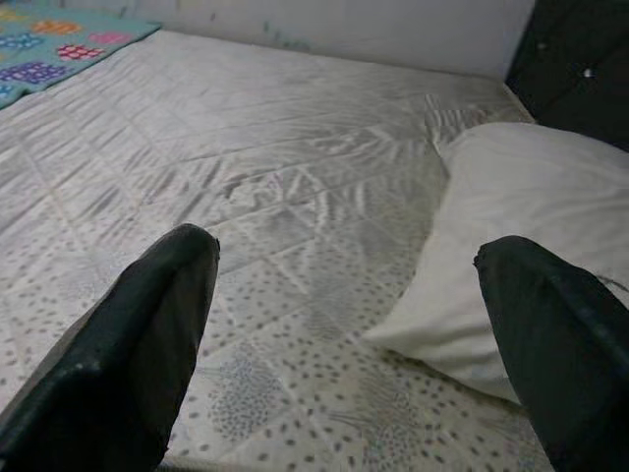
Give me the depth of point 386,354.
(A) 0.70m
(B) 0.46m
(C) 0.30m
(D) 1.06m
B
What's the distance from my viewpoint to point 75,107?
(A) 1.47m
(B) 2.56m
(C) 4.47m
(D) 0.84m
D
Estimate how far from the lens point 349,206 is.
(A) 0.69m
(B) 0.45m
A
Point 320,83: less than 2.6m from camera?
(A) No
(B) Yes
B
how much further is point 605,61 than point 580,201 from the cam
(A) 0.40m
(B) 0.73m
A
Find the real distance, not the image one, between point 75,107 and point 61,342.
(A) 0.95m
(B) 1.70m
A
